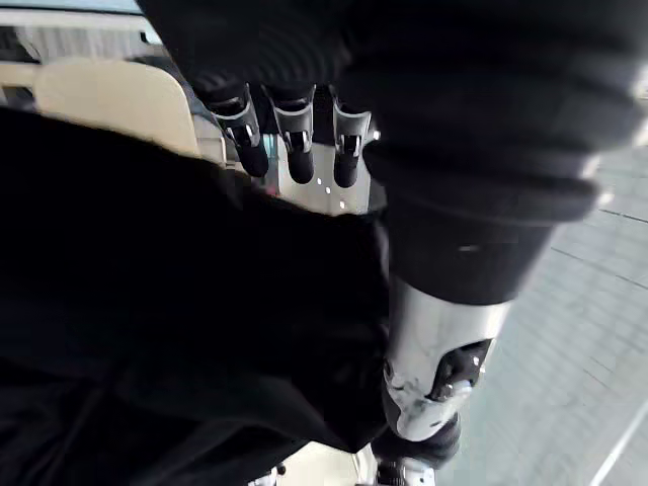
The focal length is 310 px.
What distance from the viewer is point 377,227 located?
122 millimetres

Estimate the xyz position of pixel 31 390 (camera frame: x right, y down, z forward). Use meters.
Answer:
(-0.106, 0.049, 0.106)

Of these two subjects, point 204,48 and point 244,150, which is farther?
point 244,150

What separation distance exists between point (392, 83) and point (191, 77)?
44mm

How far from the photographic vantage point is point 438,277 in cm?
6.3

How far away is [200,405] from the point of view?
105mm

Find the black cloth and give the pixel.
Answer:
(153,282)

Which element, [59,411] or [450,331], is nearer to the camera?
[450,331]

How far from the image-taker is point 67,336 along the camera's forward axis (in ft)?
0.40

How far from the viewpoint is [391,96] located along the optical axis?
0.05m

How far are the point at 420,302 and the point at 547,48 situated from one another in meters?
0.05

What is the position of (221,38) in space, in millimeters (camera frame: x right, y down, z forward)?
(-19, -37, 52)

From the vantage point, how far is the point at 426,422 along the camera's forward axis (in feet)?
0.30

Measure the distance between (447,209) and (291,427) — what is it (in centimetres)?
8.8

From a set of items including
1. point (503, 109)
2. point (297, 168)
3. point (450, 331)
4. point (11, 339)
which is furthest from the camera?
point (297, 168)

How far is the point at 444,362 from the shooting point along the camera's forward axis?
7.3 cm

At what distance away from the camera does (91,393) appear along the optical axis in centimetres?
11.3

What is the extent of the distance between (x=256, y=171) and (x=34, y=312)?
0.09 m
